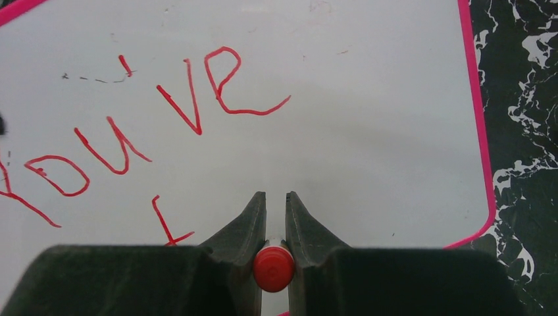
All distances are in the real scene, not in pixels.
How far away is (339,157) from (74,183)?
7.34 inches

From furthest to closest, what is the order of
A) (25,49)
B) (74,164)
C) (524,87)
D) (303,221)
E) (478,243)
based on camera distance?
(524,87) → (478,243) → (74,164) → (25,49) → (303,221)

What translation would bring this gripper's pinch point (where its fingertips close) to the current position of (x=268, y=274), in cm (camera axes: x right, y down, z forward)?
(0.5, 1.5, -6.8)

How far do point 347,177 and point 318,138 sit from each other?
39mm

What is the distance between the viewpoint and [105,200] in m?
0.202

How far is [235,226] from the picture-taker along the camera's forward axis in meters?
0.097

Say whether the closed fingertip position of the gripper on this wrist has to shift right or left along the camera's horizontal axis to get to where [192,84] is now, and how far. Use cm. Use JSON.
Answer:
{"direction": "left", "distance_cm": 4.6}

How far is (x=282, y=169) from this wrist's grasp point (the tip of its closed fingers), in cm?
5.9

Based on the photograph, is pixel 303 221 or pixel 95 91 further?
pixel 95 91

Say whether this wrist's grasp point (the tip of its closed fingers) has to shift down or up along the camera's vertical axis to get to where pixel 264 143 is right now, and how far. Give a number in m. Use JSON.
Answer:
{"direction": "up", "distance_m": 0.030}

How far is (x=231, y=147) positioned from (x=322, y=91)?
0.071 m

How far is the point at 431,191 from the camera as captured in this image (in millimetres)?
227

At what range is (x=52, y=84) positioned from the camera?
0.168 m

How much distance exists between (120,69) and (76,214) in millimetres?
113

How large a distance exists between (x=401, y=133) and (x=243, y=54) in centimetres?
12.2

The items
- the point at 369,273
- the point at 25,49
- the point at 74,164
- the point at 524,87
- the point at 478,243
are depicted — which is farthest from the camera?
the point at 524,87

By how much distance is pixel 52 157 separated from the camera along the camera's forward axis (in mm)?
186

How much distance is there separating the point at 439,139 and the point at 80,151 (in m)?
0.249

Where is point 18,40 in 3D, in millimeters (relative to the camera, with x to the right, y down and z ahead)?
(-146, -67, 158)

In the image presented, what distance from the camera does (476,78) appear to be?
192 millimetres

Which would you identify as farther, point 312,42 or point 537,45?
point 537,45

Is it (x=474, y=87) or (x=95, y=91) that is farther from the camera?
(x=474, y=87)

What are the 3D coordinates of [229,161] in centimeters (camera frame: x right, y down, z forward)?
(-3.5, 0.0, 19.9)

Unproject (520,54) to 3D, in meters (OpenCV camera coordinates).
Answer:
(0.253, -0.112, 0.297)

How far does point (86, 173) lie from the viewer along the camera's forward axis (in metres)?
0.193

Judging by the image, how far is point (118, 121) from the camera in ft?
0.593

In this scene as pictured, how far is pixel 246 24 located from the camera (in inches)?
6.52
